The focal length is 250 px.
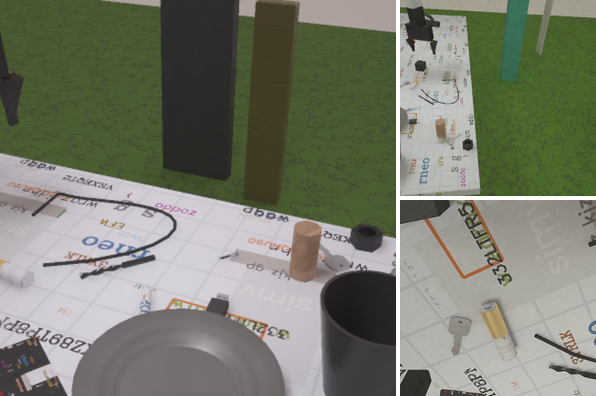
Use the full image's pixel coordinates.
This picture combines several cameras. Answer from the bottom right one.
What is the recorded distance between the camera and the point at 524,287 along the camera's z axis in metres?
0.241

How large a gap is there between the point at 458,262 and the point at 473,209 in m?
0.049

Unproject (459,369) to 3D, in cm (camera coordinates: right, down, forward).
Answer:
(-4.4, 8.4, 29.7)

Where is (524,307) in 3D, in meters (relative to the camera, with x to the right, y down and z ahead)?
(0.027, 0.010, 0.252)

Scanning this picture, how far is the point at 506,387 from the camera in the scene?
31.0cm

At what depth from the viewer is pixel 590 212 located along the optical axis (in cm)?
20.3

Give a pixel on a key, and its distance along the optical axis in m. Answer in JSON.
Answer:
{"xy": [459, 331], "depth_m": 0.265}

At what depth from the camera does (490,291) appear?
244mm

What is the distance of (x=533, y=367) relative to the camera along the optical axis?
0.293m

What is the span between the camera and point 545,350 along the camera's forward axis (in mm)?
279

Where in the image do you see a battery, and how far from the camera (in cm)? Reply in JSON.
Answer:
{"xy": [498, 331], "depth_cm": 24.5}

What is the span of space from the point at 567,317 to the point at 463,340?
0.113m

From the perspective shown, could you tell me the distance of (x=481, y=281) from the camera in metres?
0.239

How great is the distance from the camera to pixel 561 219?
0.207 m

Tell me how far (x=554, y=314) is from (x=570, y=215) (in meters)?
0.100
